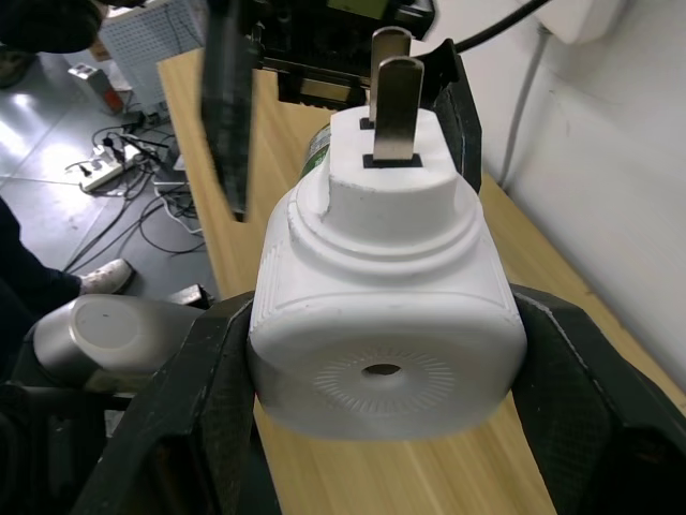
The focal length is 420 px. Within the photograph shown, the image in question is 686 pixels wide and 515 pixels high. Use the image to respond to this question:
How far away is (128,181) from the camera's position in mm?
1525

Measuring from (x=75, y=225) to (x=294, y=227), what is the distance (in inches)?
64.10

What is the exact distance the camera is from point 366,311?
0.071 m

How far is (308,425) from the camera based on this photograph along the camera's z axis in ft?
0.323

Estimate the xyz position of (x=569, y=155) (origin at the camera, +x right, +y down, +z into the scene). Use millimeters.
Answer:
(188, -83, 344)

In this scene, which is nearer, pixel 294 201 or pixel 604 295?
pixel 294 201

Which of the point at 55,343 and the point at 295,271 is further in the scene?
the point at 55,343

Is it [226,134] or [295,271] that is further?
[226,134]

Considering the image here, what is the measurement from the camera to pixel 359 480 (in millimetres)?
276

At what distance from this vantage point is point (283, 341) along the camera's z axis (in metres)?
0.075

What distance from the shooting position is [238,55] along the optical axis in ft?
0.374

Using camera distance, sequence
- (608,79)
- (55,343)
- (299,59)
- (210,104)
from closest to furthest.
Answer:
(210,104), (299,59), (608,79), (55,343)

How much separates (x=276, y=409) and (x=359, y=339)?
3.4 centimetres

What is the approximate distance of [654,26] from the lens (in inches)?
9.54

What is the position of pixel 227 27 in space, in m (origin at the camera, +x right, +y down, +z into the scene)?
(-0.032, -0.063, 0.116)

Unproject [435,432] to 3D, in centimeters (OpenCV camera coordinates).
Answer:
(2.3, 4.4, 10.2)

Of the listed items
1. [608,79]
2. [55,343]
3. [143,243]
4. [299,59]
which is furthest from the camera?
[143,243]

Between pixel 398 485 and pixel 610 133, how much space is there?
0.941 feet

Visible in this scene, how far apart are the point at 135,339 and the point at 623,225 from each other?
425 millimetres

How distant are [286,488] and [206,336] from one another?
245 mm

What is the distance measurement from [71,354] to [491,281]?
1.236ft

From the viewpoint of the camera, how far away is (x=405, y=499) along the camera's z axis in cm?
26.8

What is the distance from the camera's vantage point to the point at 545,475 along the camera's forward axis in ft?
0.246
